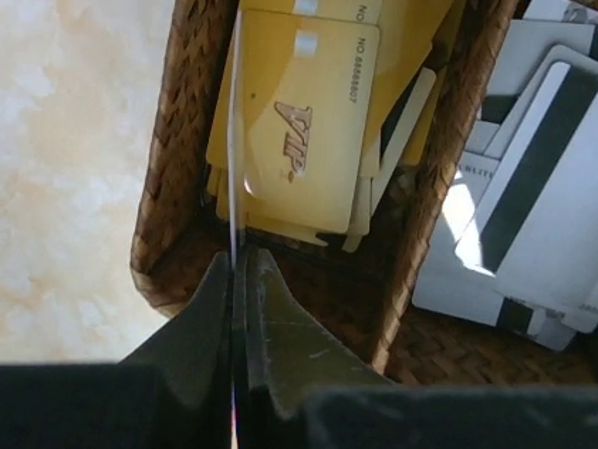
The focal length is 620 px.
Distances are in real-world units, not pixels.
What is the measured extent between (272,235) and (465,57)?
11.7cm

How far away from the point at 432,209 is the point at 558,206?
7.7 cm

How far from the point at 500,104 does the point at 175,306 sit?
0.144m

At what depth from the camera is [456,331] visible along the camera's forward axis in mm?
269

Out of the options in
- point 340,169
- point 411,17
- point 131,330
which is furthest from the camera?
point 131,330

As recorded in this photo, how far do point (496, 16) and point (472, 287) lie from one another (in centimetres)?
12.8

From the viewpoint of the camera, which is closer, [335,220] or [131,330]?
[335,220]

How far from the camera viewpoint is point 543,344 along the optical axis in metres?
0.271

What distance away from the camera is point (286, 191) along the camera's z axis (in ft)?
0.848

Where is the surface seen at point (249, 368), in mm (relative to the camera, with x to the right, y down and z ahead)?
(-7, 19, 82)

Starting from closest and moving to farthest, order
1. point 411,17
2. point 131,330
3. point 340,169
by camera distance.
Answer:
point 411,17 → point 340,169 → point 131,330

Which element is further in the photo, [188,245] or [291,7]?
[188,245]

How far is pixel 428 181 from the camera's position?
212 mm

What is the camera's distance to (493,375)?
0.247 m

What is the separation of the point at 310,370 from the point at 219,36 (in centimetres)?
18.3

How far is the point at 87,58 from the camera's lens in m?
0.281

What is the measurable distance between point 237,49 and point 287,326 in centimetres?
16.4

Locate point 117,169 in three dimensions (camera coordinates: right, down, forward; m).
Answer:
(-0.092, -0.028, 0.301)

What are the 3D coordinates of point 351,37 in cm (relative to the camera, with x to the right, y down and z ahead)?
(1.9, -7.0, 22.9)

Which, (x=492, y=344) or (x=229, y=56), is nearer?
(x=229, y=56)

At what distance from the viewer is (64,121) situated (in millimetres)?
297

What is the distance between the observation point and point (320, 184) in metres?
0.254

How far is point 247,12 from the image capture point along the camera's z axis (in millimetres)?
234
